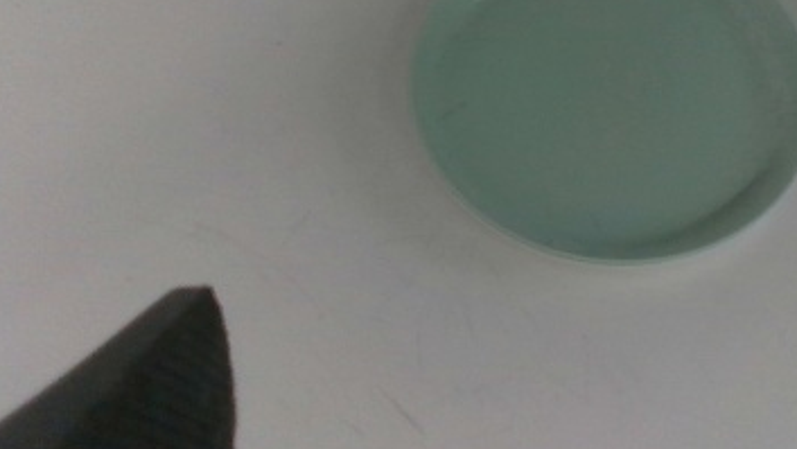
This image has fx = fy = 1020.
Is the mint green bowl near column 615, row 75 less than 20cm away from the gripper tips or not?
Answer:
No.
